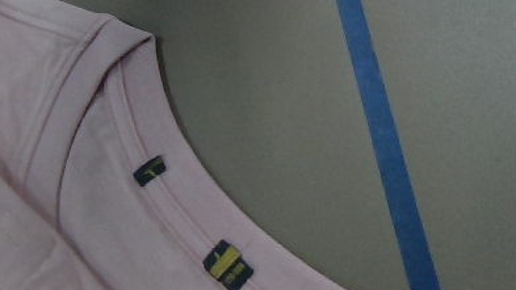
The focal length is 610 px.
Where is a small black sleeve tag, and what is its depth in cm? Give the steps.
Position in the image: (155, 165)
Opposite edges: (136, 180), (163, 160)
Apparent size = sqrt((163 - 136)^2 + (180 - 160)^2) = 34 px
Real size ≈ 1.3 cm
Depth = focal length * real size / apparent size = 610 * 1.3 / 34 = 23.3 cm
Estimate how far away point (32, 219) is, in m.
0.24
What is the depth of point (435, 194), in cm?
21.7
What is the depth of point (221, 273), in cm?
22.1
